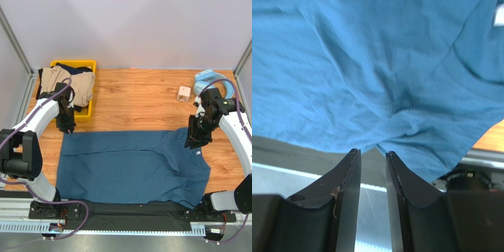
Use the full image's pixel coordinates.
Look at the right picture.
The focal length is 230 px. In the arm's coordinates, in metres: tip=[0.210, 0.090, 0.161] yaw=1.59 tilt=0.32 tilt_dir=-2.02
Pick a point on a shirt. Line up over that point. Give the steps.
Shirt: pixel (361, 63)
Going straight down, the gripper lands at: (410, 53)
Gap right in the picture ≈ -0.059 m
Gap up in the picture ≈ -0.020 m
Picture right, in the arm's axes = (cos(yaw), sin(yaw)) = (cos(1.59), sin(1.59)) = (-0.019, 1.000)
Picture up, in the arm's axes = (-sin(yaw), cos(yaw)) = (-1.000, -0.019)
Move = gap right × picture right + gap up × picture up = -0.059 × (-0.019, 1.000) + (-0.020) × (-1.000, -0.019) = (0.021, -0.059) m
Goal = tip + move = (0.210, 0.090) + (0.021, -0.059) = (0.231, 0.031) m
Length of the move = √(0.021² + (-0.059)²) = 0.063 m
Lined up before moving (within 0.02 m)? 0.063 ≥ 0.02, so no
